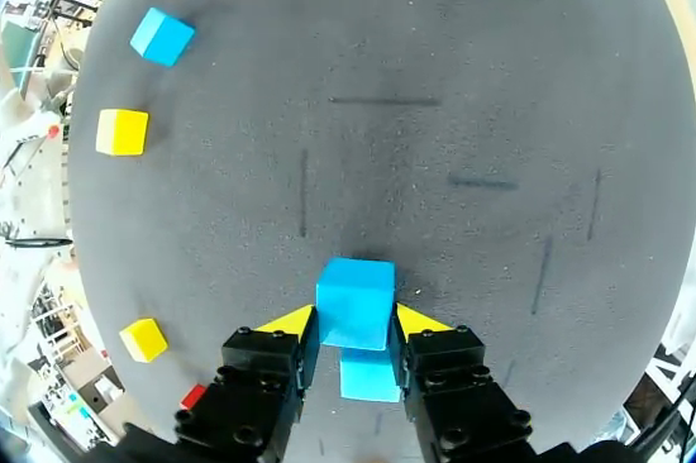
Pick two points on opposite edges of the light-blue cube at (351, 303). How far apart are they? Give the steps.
Real size ≈ 2.8 cm
Opposite edges: (316, 300), (391, 307)
Size in the image = √((391 − 316)² + (307 − 300)²) = 75 px
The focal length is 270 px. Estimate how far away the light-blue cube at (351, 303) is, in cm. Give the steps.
Distance from the camera = focal length × real size / size in the image = 270 × 2.8 / 75 = 10.1 cm
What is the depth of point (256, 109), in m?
0.126
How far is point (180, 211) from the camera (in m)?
0.143
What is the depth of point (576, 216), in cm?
11.2
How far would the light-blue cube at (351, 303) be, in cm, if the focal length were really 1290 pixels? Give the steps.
Distance from the camera = focal length × real size / size in the image = 1290 × 2.8 / 75 = 48.2 cm
